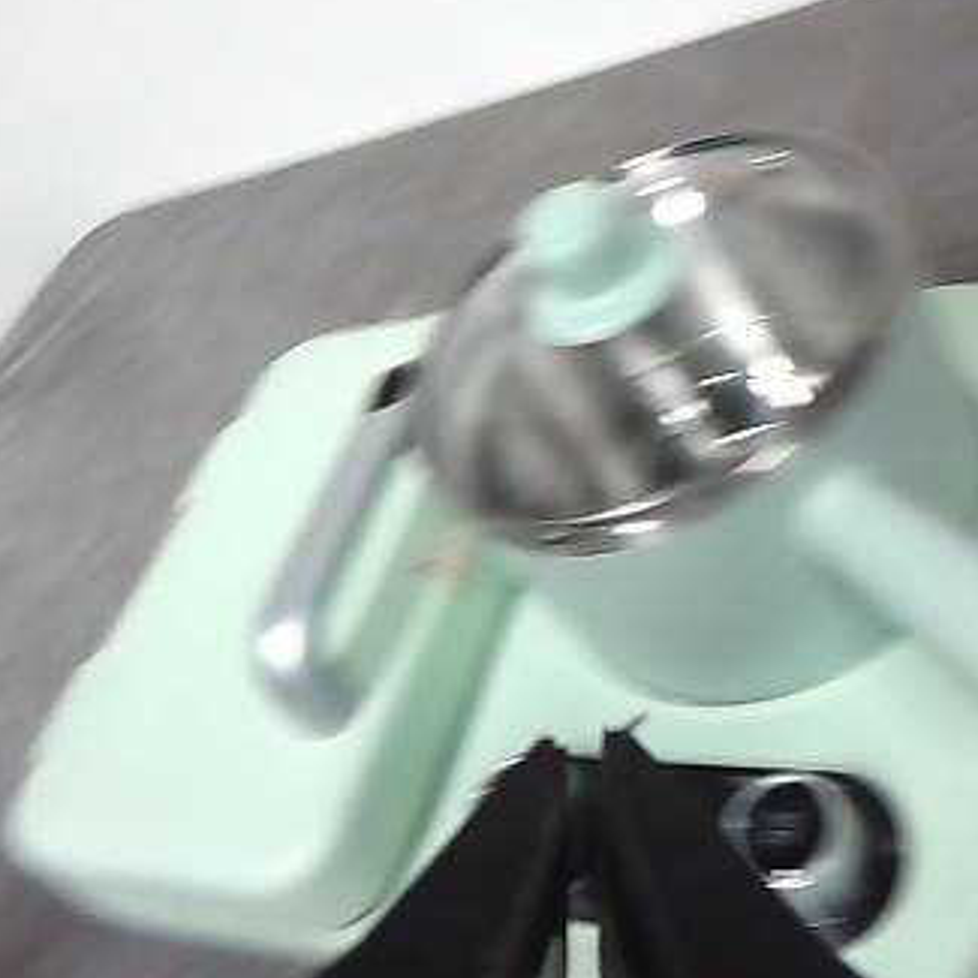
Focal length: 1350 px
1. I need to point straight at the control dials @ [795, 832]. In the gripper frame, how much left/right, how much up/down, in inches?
2.1 in right, 5.5 in down
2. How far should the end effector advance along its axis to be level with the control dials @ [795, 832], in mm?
179 mm
